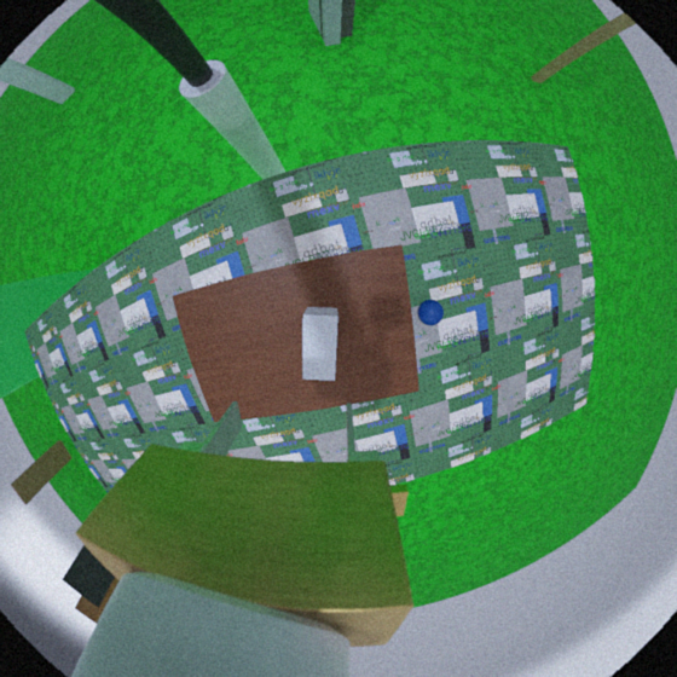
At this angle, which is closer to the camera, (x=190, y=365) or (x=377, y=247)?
(x=377, y=247)

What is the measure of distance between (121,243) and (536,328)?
1.788 metres

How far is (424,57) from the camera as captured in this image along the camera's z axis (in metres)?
0.831

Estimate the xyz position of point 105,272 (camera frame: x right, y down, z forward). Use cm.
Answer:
(-45.0, -12.7, 37.4)

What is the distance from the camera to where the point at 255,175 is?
1.040 m

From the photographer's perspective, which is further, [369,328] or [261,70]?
[261,70]

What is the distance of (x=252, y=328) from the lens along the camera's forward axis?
1.348ft

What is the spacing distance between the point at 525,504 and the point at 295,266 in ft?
9.124

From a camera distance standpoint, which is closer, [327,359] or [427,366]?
[327,359]

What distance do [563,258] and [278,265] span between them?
532 mm

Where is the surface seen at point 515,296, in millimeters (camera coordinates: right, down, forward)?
(313, -74, 403)

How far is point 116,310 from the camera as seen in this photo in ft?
1.297

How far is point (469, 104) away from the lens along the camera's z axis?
918 mm

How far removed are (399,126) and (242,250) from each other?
3.747ft

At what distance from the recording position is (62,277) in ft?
2.457

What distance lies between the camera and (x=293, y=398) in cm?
44.6

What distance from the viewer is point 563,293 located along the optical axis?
1.314ft
